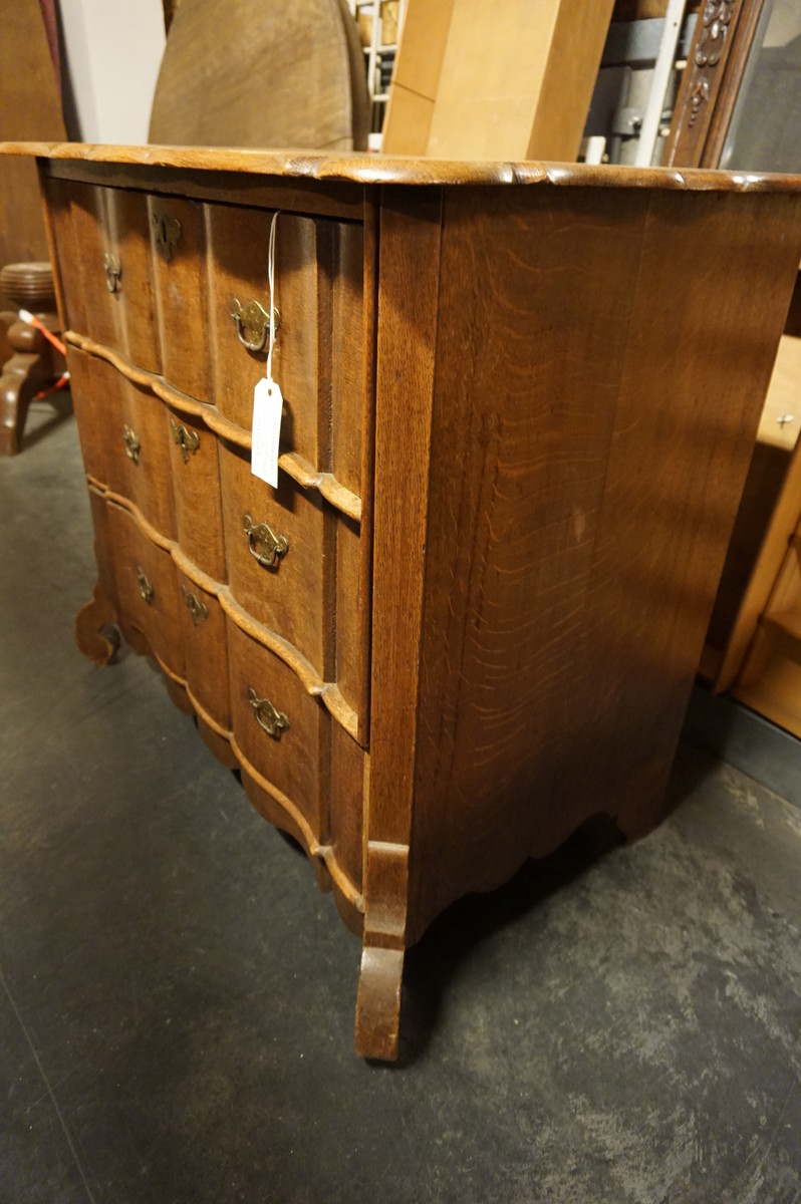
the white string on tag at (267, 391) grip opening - 22 mm
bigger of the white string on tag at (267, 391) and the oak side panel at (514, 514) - the oak side panel
